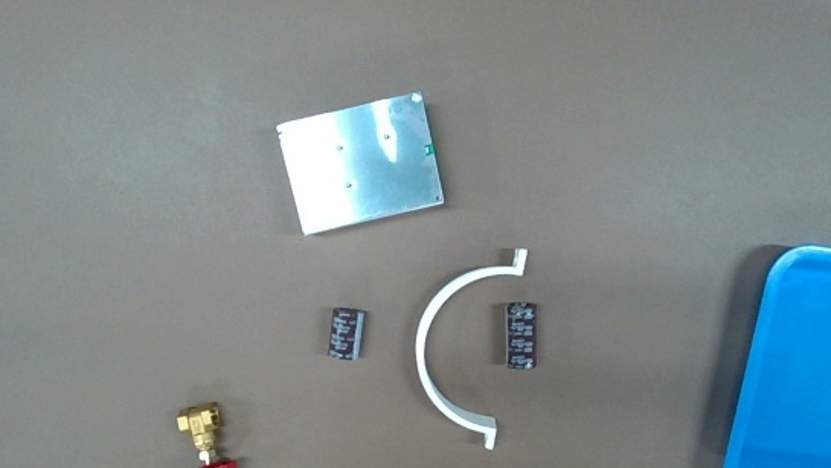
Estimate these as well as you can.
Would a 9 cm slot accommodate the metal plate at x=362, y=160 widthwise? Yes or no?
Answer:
no
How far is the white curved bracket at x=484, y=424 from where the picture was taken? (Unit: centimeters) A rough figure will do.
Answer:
58 cm
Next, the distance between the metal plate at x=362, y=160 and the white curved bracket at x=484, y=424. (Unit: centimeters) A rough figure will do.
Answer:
28 cm
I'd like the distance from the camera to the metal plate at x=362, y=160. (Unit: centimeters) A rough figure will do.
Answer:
52 cm
